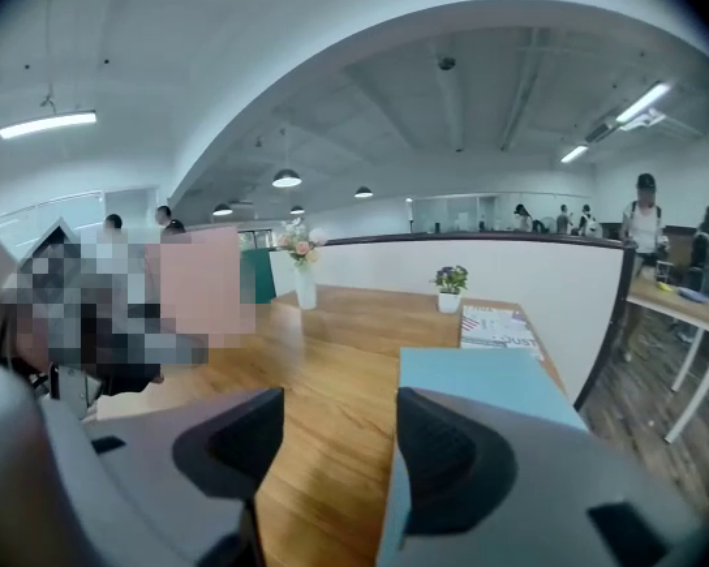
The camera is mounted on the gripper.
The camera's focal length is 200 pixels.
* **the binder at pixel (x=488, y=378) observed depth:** 23.9 cm
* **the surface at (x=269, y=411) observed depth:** 7.3 cm
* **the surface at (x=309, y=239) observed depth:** 63.3 cm
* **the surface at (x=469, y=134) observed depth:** 377.2 cm
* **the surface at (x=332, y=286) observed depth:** 101.1 cm
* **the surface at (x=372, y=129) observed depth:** 380.3 cm
